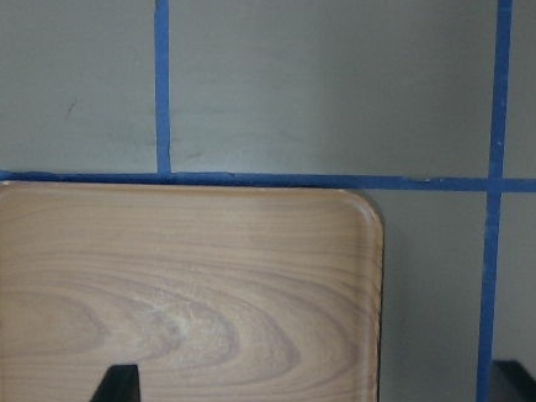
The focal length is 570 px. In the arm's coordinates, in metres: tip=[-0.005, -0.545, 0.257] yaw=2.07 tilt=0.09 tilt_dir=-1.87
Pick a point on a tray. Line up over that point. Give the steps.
Tray: pixel (239, 294)
Spot straight below the gripper: (309, 231)
Offset right in the image ~ -0.054 m
Offset up in the image ~ -0.048 m
Image right, in the arm's axes = (cos(yaw), sin(yaw)) = (cos(2.07), sin(2.07)) = (-0.479, 0.878)
Image up, in the arm's axes = (-sin(yaw), cos(yaw)) = (-0.878, -0.479)
Move = offset right * image right + offset up * image up = -0.054 * (-0.479, 0.878) + (-0.048) * (-0.878, -0.479) = (0.068, -0.024) m
New position = tip + move = (-0.005, -0.545) + (0.068, -0.024) = (0.063, -0.569) m
Distance to move = sqrt(0.068**2 + (-0.024)**2) = 0.072 m
Already lined up (within 0.02 m)? 0.072 >= 0.02, so no
